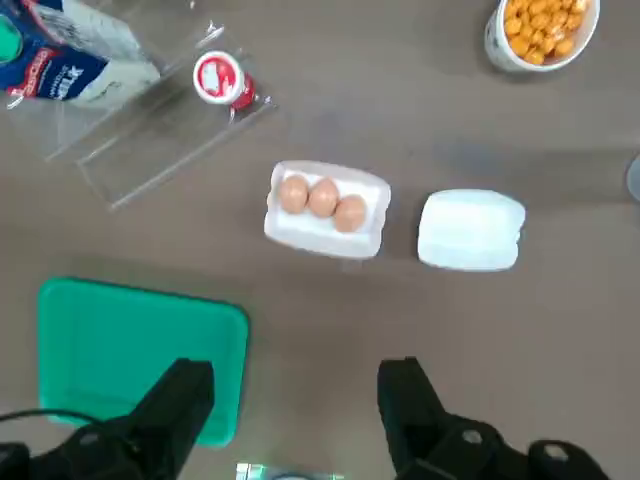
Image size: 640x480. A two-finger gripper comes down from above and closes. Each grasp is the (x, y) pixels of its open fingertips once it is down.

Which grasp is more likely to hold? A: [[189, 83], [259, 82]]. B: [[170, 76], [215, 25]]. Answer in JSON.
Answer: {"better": "A", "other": "misses"}

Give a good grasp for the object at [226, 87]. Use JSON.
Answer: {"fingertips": [[209, 110], [239, 53]]}

